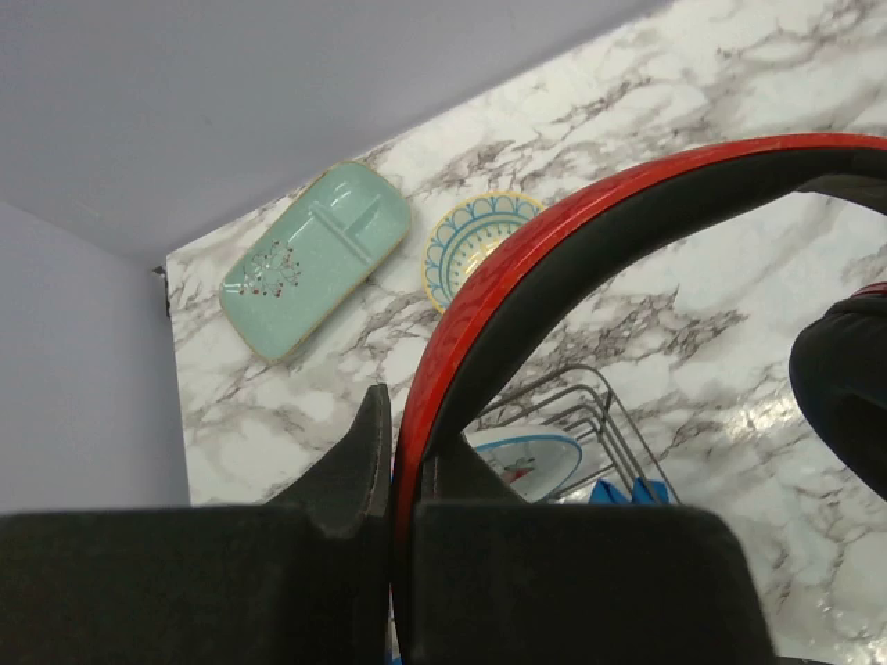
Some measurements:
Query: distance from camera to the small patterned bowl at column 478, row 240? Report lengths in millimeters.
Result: ~507 millimeters
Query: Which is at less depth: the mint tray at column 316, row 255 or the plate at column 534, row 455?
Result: The plate
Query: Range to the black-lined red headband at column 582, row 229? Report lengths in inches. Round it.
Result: ~4 inches
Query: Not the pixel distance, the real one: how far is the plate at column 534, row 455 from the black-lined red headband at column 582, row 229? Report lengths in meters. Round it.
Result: ~0.28 meters
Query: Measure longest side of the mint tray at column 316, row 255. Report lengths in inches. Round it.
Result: ~9 inches
